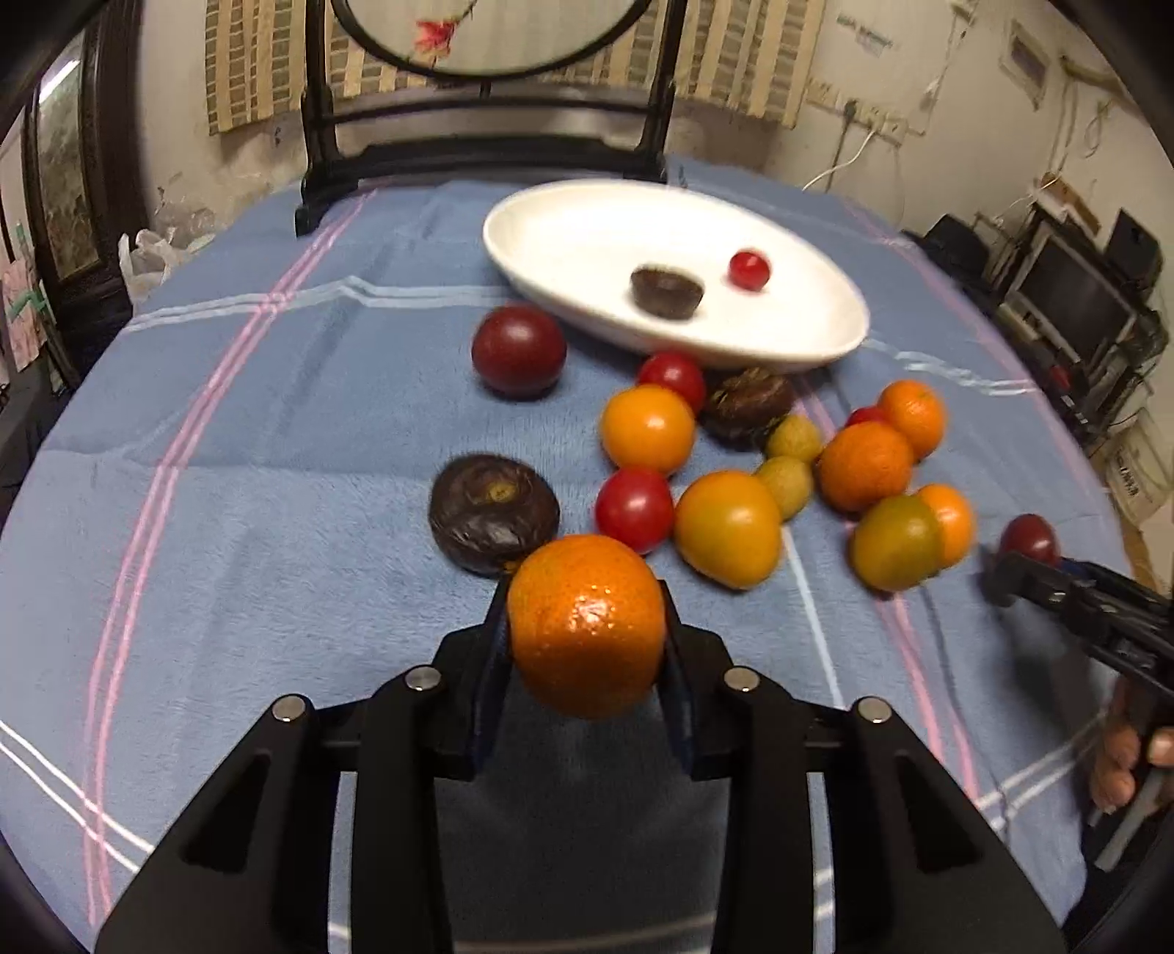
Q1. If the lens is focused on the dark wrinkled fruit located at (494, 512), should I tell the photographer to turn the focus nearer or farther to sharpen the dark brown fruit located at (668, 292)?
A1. farther

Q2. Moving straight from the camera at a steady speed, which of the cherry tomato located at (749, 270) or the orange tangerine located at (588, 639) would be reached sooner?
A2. the orange tangerine

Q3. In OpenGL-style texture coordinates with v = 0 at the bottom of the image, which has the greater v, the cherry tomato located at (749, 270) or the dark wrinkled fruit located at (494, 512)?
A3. the cherry tomato

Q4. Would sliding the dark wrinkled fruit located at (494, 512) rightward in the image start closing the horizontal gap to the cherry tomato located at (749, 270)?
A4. yes

